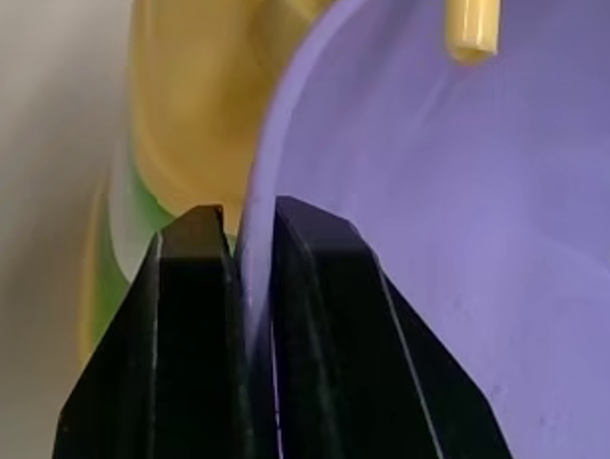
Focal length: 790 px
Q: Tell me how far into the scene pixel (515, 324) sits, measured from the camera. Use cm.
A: I'd estimate 14 cm.
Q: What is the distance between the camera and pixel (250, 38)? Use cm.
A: Close to 14 cm.
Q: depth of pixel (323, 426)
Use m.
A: Maybe 0.06 m.
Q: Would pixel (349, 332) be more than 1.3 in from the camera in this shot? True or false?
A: True
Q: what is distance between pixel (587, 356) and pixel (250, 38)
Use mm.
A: Approximately 80 mm.
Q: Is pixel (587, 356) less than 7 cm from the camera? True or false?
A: False
